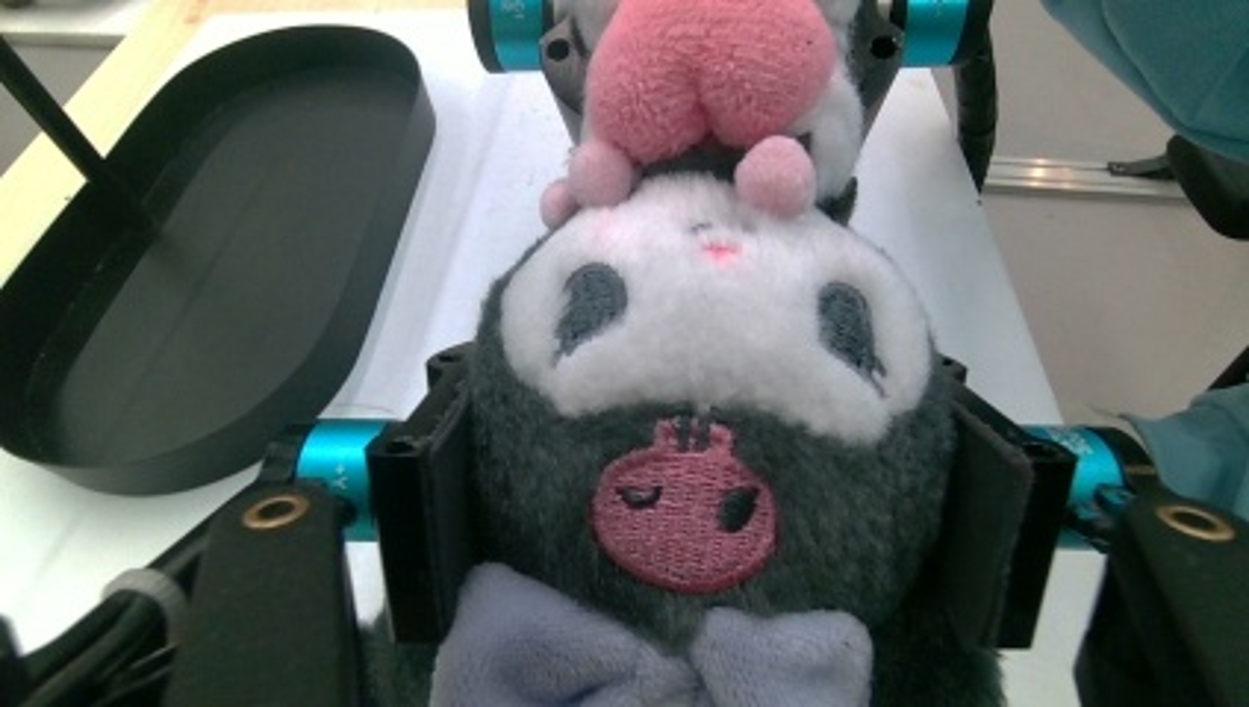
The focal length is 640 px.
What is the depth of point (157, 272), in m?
0.323
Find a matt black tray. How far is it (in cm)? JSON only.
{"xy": [184, 328], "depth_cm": 30.3}
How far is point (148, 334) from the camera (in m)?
0.302
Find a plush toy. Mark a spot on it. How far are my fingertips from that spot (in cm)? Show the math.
Where the fingertips would meet: pixel (679, 395), depth ≈ 11.4 cm
Plush toy: pixel (717, 78), depth ≈ 6.6 cm
Ahead = object depth - fingertip depth = 6.6 - 11.4 = -4.8 cm
Right of the fingertips ≈ 0.0 cm
Down from the fingertips ≈ -3.6 cm
Straight-line distance = √(ahead² + right² + down²) = √((-4.8)² + 0.0² + (-3.6)²) = 6.0 cm
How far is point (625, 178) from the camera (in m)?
0.070
